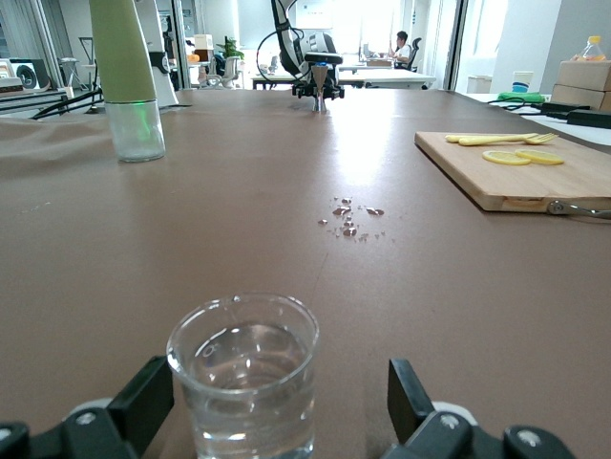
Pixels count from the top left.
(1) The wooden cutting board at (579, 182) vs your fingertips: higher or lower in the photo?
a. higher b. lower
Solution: a
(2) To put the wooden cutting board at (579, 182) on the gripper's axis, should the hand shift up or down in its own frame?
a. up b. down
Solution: a
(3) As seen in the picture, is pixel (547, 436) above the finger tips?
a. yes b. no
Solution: b
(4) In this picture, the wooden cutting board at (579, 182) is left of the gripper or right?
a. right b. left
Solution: a
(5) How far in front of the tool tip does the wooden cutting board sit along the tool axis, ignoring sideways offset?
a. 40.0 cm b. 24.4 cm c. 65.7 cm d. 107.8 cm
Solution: b
